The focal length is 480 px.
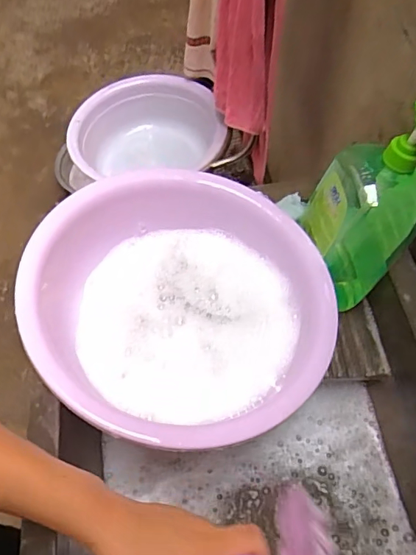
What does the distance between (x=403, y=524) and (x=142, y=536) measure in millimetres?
474

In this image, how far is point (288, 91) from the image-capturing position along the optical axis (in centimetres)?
104.5

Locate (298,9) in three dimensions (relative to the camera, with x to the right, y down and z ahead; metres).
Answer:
(0.173, -0.519, 0.967)

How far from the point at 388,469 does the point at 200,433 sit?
36.9cm

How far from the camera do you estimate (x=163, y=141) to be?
1.24 meters

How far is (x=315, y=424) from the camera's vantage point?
0.70 m

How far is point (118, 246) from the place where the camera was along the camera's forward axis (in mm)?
647

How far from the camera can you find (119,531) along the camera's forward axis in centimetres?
30.5

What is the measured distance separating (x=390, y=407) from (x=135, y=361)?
1.286 feet

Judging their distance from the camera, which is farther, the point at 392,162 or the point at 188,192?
the point at 188,192

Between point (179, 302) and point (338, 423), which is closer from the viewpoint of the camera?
point (179, 302)

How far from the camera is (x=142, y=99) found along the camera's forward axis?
119.3cm

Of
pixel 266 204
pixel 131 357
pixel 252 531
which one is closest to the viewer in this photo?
pixel 252 531

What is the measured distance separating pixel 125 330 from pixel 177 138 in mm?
762

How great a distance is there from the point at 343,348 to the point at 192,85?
0.76 meters

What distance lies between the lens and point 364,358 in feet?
2.14

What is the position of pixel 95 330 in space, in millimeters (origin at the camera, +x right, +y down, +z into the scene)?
(-142, 67, 589)

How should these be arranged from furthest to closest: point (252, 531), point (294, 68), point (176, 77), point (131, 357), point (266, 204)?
point (176, 77) → point (294, 68) → point (266, 204) → point (131, 357) → point (252, 531)

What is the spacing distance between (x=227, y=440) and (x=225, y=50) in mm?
726

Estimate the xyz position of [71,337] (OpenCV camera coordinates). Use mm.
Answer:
(-173, 76, 588)

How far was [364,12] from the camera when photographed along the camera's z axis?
2.369ft

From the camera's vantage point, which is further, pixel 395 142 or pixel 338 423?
pixel 338 423

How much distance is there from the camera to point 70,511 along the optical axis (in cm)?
30.2
